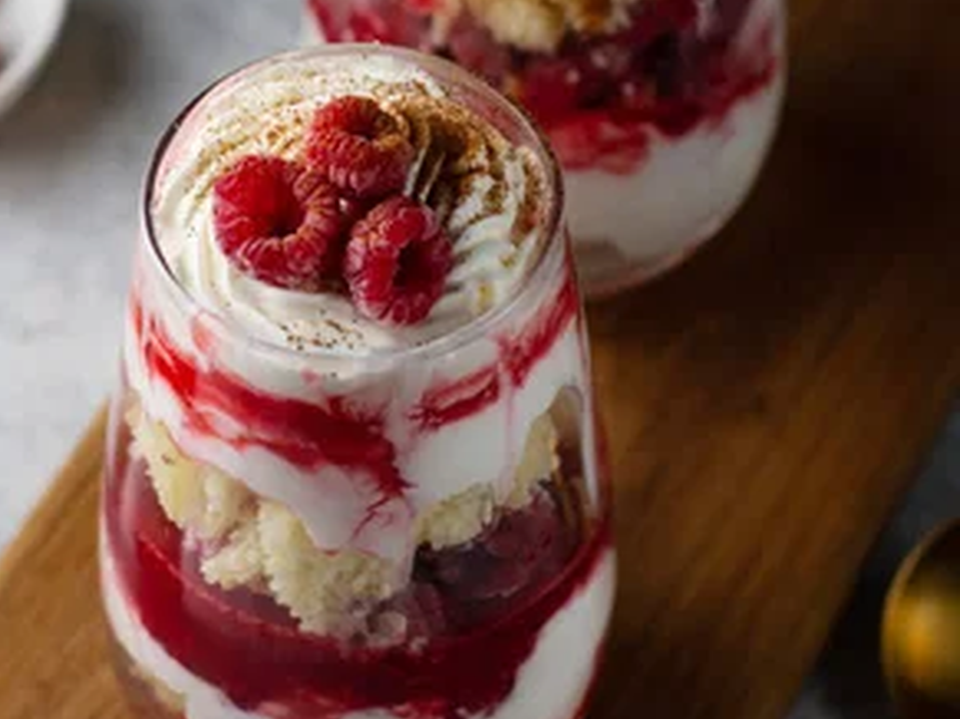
Input: Guess how far the second glass of trifle located at (354, 456) is from the lens. (Unit: millimetres)
Output: 490 mm.
Input: For my lab report, what is the width of the fresh raspberry located at (278, 222)? (Unit: millimetres)
Output: 19 mm.
Input: How far is the fresh raspberry located at (278, 222) located from the second glass of trifle located at (354, 456)? (Unit: millimetres)
Output: 34 mm.
